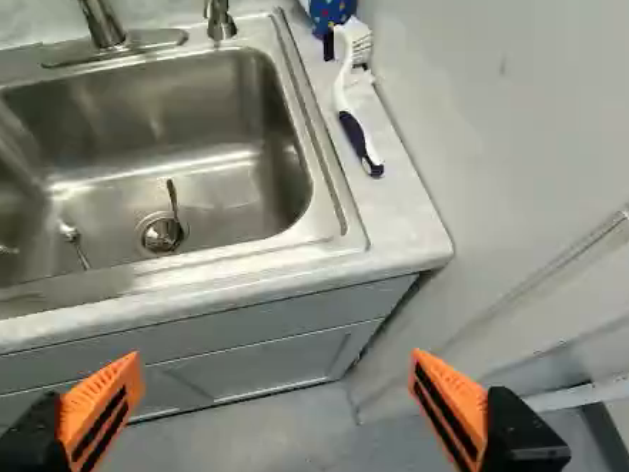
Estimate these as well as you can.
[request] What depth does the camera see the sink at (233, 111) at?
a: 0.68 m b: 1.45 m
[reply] a
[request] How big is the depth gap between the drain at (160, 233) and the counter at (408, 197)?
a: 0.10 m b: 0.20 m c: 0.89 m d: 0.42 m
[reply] b
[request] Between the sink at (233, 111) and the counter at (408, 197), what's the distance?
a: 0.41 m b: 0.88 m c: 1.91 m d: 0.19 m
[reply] a
